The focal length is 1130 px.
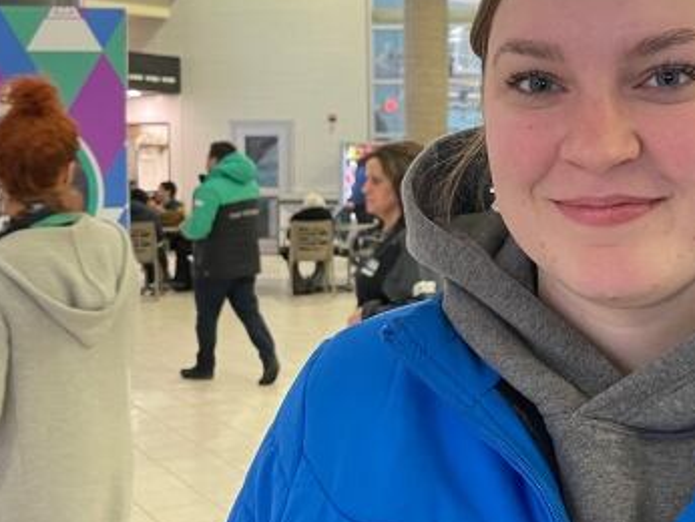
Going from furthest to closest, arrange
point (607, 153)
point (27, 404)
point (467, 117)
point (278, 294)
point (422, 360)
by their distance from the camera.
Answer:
point (467, 117)
point (278, 294)
point (27, 404)
point (422, 360)
point (607, 153)

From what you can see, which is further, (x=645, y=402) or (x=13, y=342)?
(x=13, y=342)

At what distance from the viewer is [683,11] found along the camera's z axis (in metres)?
0.92

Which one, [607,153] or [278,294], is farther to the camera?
[278,294]

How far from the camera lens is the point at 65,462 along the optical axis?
8.24 feet

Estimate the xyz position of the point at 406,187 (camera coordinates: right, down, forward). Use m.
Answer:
(0.07, -0.08, 1.25)

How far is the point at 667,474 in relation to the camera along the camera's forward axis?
998 millimetres

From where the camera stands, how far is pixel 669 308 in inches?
40.8

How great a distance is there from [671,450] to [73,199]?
1923 mm

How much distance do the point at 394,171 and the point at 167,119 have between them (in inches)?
672

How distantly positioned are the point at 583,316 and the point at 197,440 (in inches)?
230

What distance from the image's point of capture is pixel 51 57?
6.11m

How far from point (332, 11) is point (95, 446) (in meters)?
18.6

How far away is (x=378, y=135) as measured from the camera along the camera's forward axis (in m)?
20.7

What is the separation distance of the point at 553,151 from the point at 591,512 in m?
0.32

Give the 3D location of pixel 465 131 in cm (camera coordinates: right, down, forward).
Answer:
(14, -15, 132)

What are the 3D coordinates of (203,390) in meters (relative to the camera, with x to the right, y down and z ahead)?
(-0.97, 0.88, 8.17)

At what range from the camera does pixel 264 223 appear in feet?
69.7

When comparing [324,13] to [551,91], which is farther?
[324,13]

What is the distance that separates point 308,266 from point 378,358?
1573 cm

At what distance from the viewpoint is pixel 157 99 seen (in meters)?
21.4

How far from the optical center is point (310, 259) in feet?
44.7

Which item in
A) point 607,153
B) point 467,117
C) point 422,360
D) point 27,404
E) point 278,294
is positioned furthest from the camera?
point 467,117
